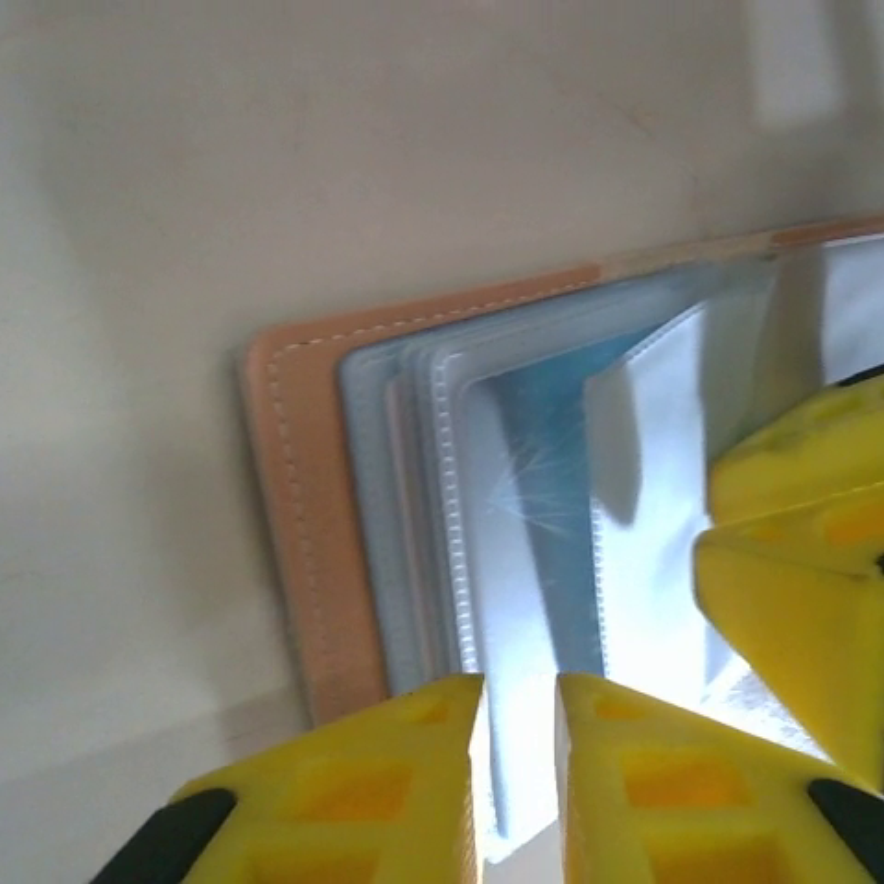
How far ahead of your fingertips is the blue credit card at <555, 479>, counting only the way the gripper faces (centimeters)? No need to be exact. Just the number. 3
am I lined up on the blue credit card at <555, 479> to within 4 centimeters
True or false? true
